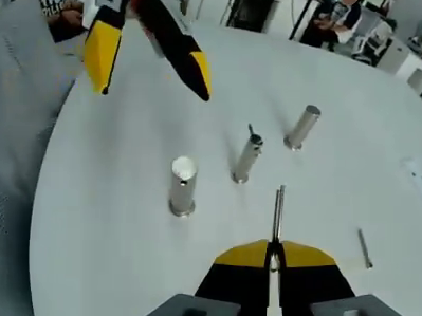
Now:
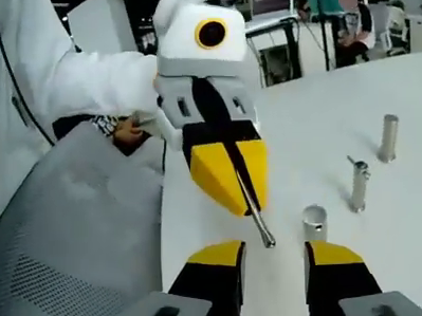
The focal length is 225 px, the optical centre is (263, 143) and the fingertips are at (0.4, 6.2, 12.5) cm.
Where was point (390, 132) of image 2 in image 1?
[306, 123]
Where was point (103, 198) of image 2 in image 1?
[20, 75]
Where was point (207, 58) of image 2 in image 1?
out of view
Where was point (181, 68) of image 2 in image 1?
out of view
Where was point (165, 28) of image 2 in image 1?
out of view
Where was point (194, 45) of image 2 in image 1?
out of view
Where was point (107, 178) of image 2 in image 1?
[30, 56]
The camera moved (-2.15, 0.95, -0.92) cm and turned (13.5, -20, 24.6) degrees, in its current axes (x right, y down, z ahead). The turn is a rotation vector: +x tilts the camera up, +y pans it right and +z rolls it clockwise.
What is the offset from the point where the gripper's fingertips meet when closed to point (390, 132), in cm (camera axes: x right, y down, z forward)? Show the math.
Match in image 1: (306, 123)
Lens distortion: too large to triangulate
Depth by eye ≈ 25.3 cm
Right of the camera ≈ 16.2 cm
Down from the camera ≈ -1.4 cm
From the fingertips = (right, down, depth) − fingertips = (16.2, -1.4, 25.3) − (0.4, 6.2, 12.5) = (15.8, -7.6, 12.8) cm
Is that point where the fingertips would close? no
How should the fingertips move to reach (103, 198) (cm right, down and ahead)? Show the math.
Match in image 1: (20, 75)
Lens distortion: too large to triangulate
Depth by eye ≈ 22.9 cm
Right of the camera ≈ -20.6 cm
Down from the camera ≈ 7.0 cm
From the fingertips = (right, down, depth) − fingertips = (-20.6, 7.0, 22.9) − (0.4, 6.2, 12.5) = (-21.0, 0.8, 10.4) cm
Is that point where the fingertips would close? no
